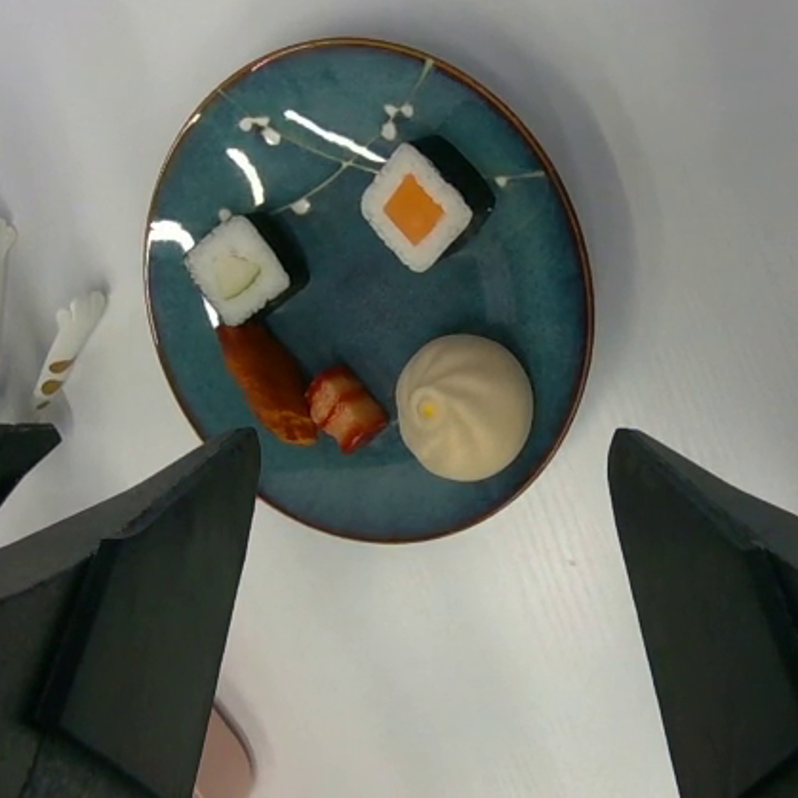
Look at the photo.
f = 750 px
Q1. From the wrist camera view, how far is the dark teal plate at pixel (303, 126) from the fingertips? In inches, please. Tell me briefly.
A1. Around 8.3 in, I'd say.

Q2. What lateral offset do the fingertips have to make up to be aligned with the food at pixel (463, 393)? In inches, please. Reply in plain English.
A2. 0.4 in right to line up with the food at pixel (463, 393).

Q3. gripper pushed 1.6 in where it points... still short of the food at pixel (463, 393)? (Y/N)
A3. Y

